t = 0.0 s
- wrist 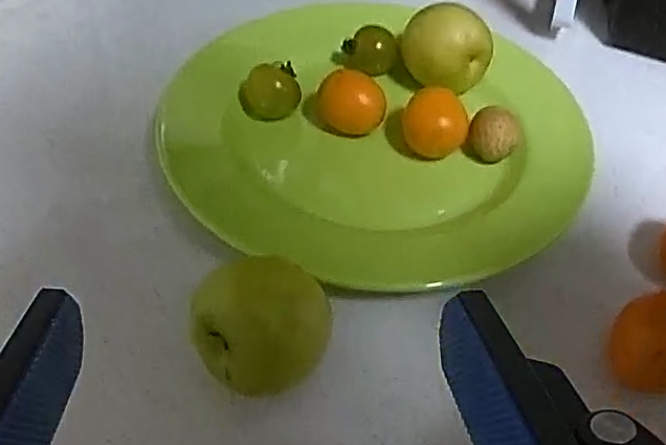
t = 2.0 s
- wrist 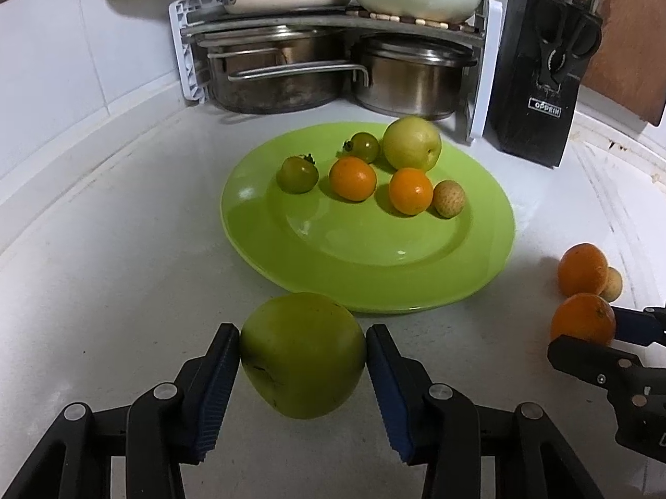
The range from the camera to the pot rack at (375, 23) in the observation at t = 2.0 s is 10.2 inches.
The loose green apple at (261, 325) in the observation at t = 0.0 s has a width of 1.9 inches.
